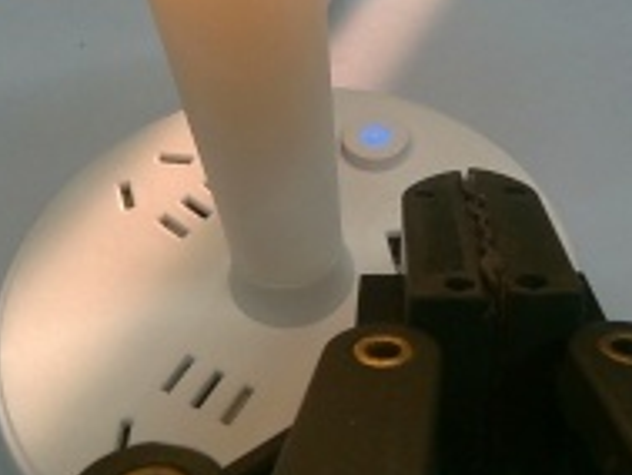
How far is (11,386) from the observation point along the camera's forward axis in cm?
13.7

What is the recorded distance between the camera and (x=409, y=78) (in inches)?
8.75

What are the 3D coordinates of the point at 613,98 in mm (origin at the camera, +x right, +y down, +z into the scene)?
(91, -42, 211)

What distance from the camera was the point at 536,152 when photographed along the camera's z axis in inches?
7.88

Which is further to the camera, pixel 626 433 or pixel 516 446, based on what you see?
pixel 516 446

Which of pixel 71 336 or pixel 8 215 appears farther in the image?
pixel 8 215

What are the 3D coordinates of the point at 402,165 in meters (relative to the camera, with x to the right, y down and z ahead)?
(0.020, -0.016, 0.161)

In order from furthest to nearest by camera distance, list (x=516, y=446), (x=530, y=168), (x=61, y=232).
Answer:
(x=530, y=168), (x=61, y=232), (x=516, y=446)

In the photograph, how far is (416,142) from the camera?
165 millimetres

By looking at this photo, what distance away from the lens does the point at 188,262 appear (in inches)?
5.88

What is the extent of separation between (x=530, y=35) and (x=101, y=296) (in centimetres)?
16.1

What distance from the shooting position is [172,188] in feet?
0.53

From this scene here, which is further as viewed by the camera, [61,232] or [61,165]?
[61,165]

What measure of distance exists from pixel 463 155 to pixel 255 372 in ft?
0.22

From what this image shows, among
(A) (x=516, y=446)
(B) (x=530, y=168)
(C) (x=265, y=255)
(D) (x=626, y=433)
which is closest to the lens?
(D) (x=626, y=433)

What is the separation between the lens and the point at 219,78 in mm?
95

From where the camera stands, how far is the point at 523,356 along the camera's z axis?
2.95 inches

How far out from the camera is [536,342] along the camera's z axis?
0.07 metres

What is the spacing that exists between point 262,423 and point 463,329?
0.06m

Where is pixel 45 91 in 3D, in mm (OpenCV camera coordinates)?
(-81, -44, 229)

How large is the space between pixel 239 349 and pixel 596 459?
8.3 cm

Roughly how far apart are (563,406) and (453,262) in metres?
0.02

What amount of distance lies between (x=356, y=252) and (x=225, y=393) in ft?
0.12
